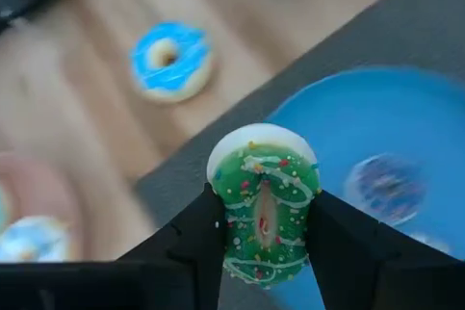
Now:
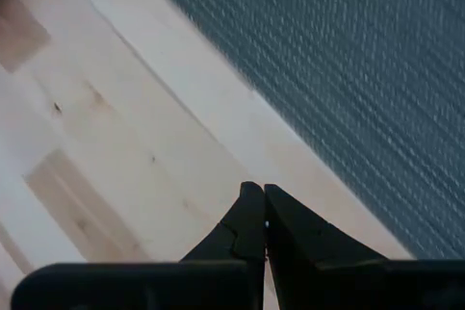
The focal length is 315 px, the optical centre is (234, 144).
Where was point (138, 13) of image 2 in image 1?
out of view
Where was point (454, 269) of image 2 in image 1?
on the gripper
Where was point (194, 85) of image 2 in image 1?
out of view
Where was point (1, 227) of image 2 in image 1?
out of view
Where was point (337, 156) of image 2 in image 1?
out of view
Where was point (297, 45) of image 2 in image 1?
out of view
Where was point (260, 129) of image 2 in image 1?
out of view
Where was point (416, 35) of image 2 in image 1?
out of view
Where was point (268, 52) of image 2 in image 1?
out of view
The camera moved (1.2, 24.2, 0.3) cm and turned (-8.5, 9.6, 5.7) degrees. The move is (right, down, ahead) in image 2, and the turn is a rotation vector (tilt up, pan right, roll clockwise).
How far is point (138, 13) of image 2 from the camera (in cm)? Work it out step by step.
Same point in image 1: out of view, so can't triangulate
Estimated depth ~ 24.7 cm
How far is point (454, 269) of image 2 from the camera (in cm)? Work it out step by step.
Same point in image 1: it moves with the camera, so can't triangulate
Estimated depth ~ 3.6 cm
